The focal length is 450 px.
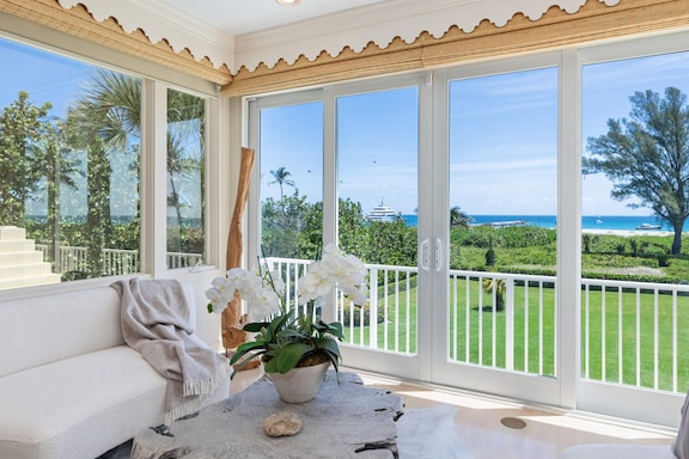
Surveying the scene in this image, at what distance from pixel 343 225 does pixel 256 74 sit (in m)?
1.48

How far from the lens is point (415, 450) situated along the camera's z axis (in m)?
2.32

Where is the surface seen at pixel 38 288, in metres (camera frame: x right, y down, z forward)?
(-1.83, 0.35, 2.73)

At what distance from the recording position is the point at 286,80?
3.63 meters

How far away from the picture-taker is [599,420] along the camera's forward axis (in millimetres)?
2672

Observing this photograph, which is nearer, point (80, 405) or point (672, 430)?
point (80, 405)

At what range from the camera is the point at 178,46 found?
340 centimetres

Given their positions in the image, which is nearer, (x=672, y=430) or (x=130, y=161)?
(x=672, y=430)

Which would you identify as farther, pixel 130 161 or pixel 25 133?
pixel 130 161

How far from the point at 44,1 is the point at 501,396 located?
12.0 feet

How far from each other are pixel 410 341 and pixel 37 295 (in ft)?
8.65

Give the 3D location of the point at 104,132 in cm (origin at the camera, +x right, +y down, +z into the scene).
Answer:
(-166, -68, 312)

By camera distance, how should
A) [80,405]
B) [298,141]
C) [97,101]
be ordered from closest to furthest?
1. [80,405]
2. [97,101]
3. [298,141]

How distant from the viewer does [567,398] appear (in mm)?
2791

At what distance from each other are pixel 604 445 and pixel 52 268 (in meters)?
3.04

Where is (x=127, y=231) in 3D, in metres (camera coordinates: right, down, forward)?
(-1.58, 0.01, 3.30)

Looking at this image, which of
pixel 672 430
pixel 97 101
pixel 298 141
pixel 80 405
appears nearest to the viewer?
pixel 80 405

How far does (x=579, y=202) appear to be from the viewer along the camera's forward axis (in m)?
2.76

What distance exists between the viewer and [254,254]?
4.05 metres

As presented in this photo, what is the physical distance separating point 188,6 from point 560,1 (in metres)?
2.50

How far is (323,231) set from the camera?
365cm

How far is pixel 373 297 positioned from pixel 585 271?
5.45 feet

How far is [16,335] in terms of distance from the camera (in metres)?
2.29
